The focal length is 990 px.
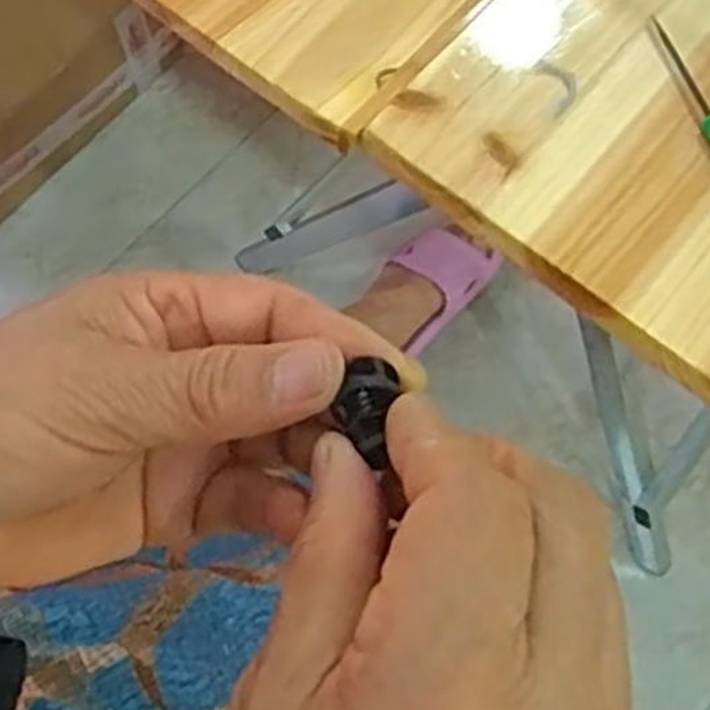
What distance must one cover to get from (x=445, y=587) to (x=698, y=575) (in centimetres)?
101.5

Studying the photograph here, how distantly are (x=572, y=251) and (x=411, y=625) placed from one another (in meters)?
0.205

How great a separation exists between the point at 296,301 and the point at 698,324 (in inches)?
6.03

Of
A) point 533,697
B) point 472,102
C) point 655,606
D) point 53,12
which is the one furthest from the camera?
point 655,606

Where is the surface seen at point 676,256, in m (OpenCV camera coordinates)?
(0.109, -0.034, 0.343)

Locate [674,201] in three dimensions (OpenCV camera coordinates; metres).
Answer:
(0.112, -0.054, 0.352)

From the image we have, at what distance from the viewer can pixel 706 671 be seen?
106.7 cm

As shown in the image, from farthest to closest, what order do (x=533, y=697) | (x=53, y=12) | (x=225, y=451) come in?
(x=53, y=12) → (x=225, y=451) → (x=533, y=697)

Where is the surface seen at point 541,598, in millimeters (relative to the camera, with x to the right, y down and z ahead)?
(32, 41, 175)

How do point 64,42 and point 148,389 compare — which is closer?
point 148,389

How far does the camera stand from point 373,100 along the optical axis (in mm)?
363

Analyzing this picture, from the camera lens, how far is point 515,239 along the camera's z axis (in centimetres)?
34.3

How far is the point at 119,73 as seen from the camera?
1231mm

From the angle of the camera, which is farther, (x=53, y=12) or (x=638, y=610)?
(x=638, y=610)

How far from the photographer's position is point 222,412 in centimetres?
22.7

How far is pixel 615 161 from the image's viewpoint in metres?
0.357

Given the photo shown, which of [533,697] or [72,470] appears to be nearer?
[533,697]

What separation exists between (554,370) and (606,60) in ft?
2.688

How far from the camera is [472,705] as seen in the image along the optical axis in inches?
6.08

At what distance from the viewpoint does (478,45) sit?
0.372 m

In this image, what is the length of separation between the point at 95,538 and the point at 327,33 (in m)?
0.213

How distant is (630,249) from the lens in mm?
344

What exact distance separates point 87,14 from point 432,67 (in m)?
0.770
